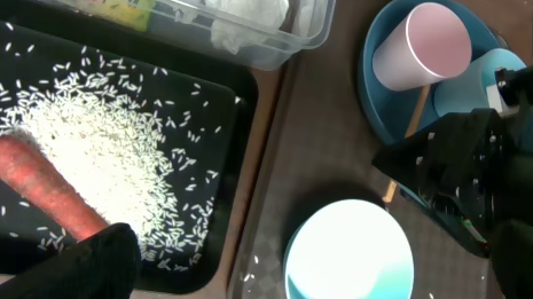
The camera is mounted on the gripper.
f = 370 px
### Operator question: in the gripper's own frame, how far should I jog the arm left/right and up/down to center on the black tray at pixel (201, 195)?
9.7 centimeters to the left, 13.9 centimeters down

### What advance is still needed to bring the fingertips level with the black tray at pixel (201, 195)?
About 18.8 centimeters

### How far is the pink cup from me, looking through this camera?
About 35.1 centimeters

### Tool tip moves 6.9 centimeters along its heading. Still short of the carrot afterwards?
Yes

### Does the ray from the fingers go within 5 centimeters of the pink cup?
No

